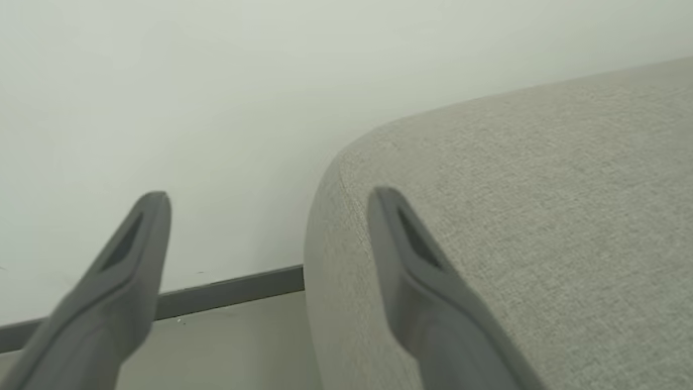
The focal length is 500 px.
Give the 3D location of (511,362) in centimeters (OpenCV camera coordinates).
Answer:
(2.2, 2.3, 7.6)

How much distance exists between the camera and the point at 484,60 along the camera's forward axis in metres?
0.648

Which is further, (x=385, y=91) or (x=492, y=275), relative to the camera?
(x=385, y=91)

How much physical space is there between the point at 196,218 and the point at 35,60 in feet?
0.915

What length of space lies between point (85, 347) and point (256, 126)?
56.1 cm

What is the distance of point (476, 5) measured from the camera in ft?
1.990

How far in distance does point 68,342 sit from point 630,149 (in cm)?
31.1

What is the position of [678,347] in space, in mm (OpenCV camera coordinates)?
(113, 52, 198)

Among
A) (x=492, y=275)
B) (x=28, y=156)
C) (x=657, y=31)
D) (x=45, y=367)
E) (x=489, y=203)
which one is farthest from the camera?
(x=657, y=31)

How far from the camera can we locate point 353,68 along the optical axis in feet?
1.996

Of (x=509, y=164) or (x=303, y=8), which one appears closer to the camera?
(x=509, y=164)

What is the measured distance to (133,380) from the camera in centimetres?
62.3

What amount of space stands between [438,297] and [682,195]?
22.7cm

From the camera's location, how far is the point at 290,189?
67.3 cm

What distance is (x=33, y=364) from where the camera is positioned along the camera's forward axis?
63mm

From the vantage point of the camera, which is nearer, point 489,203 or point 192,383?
point 489,203

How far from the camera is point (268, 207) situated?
0.680 m

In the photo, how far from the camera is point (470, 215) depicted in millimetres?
282

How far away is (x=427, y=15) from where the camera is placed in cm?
59.8

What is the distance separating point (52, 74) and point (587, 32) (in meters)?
0.630

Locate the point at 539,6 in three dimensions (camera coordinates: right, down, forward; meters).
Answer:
(0.216, -0.216, 0.627)

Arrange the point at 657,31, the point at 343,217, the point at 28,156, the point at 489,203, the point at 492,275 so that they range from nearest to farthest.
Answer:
1. the point at 492,275
2. the point at 489,203
3. the point at 343,217
4. the point at 28,156
5. the point at 657,31

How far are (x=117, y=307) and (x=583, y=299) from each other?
0.196m
